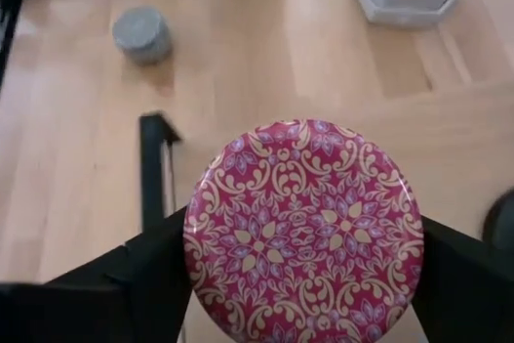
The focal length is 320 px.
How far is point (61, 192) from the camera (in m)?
0.339
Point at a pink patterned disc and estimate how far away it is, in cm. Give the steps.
Position in the image: (303, 236)
Endpoints: (184, 231), (421, 231)
Span in the image = 421 − 184 = 237 px
Physical span ≈ 6.0 cm
Depth = focal length × physical span / span in the image = 320 × 6.0 / 237 = 8.1 cm
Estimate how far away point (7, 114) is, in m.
0.384
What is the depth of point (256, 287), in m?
0.079
